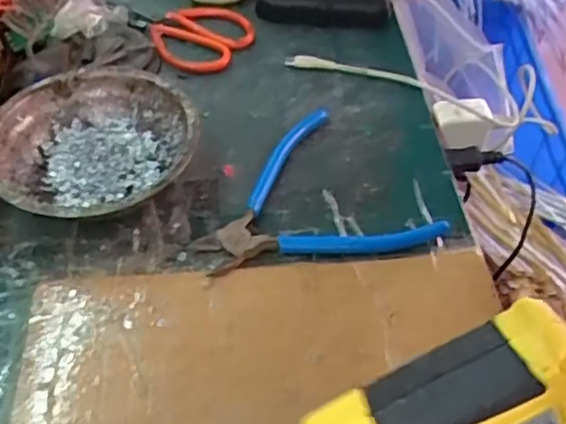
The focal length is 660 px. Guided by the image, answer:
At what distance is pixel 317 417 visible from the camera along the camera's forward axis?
0.187 meters

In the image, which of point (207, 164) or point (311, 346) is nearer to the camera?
point (311, 346)

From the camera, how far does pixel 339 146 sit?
0.461 meters

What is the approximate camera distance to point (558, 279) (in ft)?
2.439

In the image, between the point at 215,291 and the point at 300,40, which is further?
the point at 300,40

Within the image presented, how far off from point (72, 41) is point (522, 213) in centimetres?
75.9

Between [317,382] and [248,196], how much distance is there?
0.444 feet

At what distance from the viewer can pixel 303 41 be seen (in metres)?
0.539

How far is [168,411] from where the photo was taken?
12.80 inches

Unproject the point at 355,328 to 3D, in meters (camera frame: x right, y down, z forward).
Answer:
(0.040, 0.064, 0.361)

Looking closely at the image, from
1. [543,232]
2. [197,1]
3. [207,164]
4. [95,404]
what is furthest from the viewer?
[543,232]

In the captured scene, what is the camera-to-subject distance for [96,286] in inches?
14.78

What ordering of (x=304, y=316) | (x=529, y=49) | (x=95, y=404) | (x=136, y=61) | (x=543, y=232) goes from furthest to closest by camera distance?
(x=529, y=49) → (x=543, y=232) → (x=136, y=61) → (x=304, y=316) → (x=95, y=404)

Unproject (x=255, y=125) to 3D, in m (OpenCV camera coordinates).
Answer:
(-0.020, -0.062, 0.474)

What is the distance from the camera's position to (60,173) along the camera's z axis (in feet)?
1.397

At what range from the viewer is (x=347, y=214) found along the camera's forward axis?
416 millimetres

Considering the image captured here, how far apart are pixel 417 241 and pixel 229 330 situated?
12.6 cm

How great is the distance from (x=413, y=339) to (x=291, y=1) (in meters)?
0.311

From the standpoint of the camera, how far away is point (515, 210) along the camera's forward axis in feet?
3.405

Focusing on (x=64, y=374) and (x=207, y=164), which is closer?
(x=64, y=374)

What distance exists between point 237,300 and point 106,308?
0.237 feet

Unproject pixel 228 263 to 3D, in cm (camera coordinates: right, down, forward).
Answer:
(-3.2, 3.0, 38.4)

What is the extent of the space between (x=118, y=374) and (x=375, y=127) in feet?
0.815
